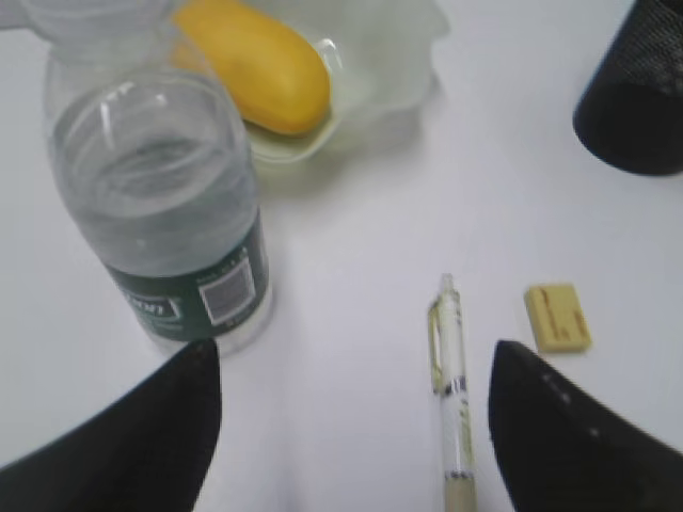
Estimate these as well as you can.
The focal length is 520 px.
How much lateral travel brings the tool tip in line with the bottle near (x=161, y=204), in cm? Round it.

left 5 cm

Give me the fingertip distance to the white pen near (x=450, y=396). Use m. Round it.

0.11 m

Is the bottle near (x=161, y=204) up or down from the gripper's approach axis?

up

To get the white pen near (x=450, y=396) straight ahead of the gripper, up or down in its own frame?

down

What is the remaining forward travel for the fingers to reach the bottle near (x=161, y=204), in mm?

43 mm

